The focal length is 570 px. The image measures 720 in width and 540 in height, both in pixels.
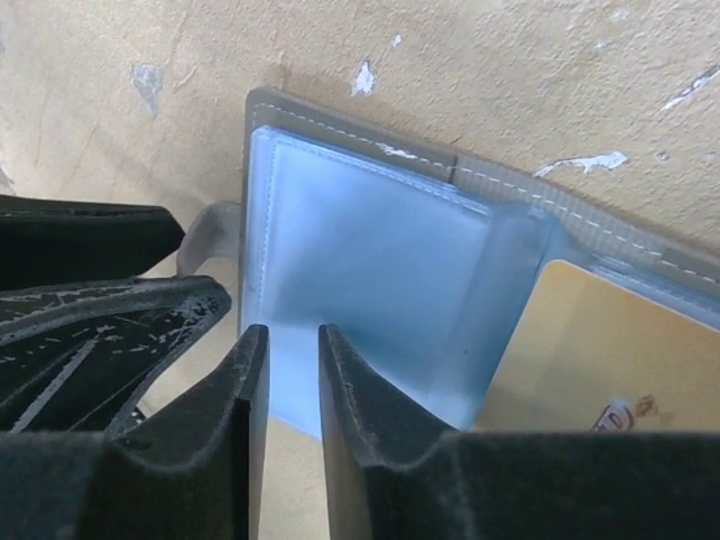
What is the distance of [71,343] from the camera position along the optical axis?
122mm

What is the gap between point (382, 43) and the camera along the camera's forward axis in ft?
0.411

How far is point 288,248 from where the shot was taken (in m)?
0.148

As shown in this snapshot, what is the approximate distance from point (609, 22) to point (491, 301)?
5.6cm

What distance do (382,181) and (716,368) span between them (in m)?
0.071

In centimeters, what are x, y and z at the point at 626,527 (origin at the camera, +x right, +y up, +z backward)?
(1.4, -1.4, -3.2)

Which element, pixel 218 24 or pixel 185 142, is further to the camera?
pixel 185 142

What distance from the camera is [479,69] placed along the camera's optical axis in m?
0.116

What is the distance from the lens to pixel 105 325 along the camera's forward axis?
125 mm

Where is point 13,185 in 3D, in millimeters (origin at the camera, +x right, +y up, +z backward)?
(-178, 43, -273)

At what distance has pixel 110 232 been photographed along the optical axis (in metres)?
0.153

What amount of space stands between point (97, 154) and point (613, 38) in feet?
0.603

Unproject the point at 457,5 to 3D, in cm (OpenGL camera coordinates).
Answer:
(1.9, 5.2, -11.3)

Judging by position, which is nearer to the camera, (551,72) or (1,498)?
(1,498)

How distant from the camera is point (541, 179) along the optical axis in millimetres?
117

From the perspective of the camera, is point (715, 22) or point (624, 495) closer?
point (624, 495)

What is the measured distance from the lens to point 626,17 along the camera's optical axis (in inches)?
3.89

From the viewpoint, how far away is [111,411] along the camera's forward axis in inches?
5.45

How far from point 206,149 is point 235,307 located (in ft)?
0.186

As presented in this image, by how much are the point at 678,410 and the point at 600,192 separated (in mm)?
42

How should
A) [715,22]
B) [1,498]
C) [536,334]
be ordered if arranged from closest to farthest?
1. [1,498]
2. [715,22]
3. [536,334]

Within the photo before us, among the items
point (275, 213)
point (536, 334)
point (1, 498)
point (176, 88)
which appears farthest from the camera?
point (176, 88)

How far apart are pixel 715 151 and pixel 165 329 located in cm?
11.9
